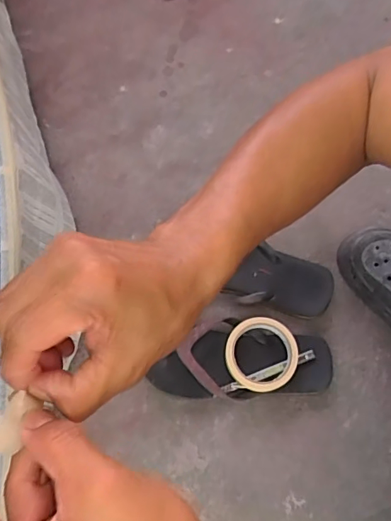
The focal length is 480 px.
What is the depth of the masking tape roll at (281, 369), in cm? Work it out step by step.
Edges: (261, 316), (261, 393)
Real span ≈ 10.6 cm
Span in pixels = 393 - 316 = 77 px
Depth = focal length × real span / span in pixels = 480 × 10.6 / 77 = 66.1 cm
